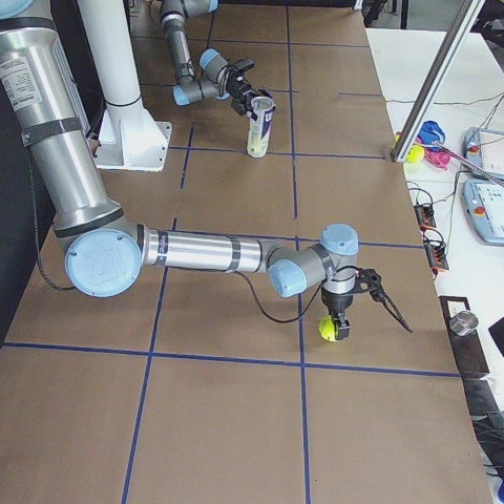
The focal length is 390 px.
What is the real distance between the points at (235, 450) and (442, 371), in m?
0.566
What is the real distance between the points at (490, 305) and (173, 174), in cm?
112.6
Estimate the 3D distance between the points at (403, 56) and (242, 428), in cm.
205.3
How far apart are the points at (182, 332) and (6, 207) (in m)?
0.646
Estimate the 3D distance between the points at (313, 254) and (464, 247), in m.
0.865
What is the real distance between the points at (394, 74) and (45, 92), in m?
1.905
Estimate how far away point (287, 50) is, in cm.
189.6
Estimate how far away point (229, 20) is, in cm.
206.6
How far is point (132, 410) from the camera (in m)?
0.945
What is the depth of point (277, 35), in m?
1.985
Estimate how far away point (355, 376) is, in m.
0.991
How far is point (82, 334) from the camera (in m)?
1.057
